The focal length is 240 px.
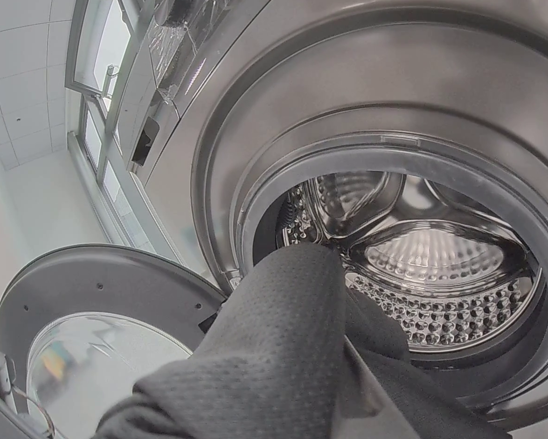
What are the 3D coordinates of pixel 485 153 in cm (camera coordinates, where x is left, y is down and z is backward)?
(-10.8, -3.2, -9.3)

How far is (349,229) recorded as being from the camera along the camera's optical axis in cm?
53.0

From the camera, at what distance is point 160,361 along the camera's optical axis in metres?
0.281

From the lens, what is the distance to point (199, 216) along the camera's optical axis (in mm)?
293

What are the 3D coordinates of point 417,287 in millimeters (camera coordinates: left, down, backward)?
(-293, 148, -443)

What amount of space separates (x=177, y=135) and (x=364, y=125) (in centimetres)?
19.0

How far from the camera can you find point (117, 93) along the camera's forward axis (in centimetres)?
188.1

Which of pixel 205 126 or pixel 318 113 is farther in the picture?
pixel 205 126

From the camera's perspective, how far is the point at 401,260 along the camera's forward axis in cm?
46.8

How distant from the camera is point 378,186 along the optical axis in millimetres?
424

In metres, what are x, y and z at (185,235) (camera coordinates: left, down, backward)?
(0.128, 0.024, -0.345)

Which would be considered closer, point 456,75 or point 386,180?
point 456,75

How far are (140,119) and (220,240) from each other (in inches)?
6.93

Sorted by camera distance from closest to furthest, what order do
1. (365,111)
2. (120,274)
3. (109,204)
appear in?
1. (365,111)
2. (120,274)
3. (109,204)

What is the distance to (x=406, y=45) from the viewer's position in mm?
90

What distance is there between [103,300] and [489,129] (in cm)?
39.8

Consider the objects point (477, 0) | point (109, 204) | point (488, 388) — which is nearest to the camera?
point (477, 0)

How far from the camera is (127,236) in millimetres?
3503

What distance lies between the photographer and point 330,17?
10.1 centimetres

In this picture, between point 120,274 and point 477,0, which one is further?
point 120,274

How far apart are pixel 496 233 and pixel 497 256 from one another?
0.161 ft
